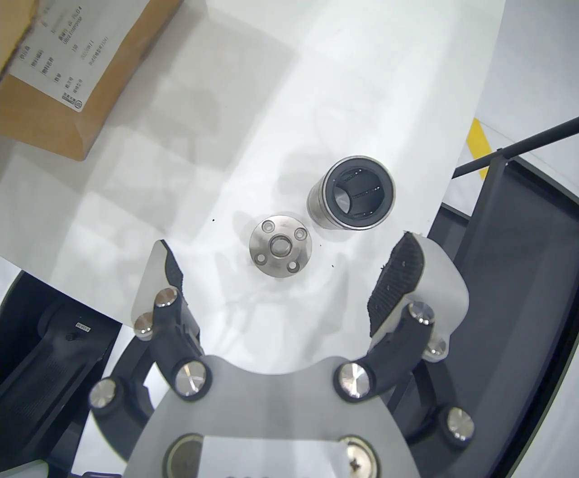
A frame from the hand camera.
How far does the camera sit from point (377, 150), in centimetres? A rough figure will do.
21 cm.
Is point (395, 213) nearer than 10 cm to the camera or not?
No.
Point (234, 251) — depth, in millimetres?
216 mm.
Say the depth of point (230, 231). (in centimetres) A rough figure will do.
22 cm.
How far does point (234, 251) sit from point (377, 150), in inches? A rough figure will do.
7 in.
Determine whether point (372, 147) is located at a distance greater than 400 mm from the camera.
No.
